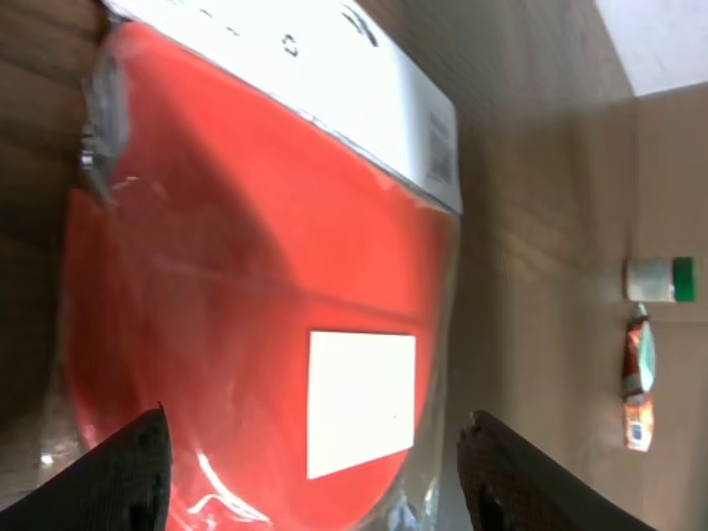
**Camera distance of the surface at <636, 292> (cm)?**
76.0 centimetres

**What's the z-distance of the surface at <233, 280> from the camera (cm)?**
12.1 centimetres

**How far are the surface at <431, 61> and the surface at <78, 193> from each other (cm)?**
22.8 centimetres

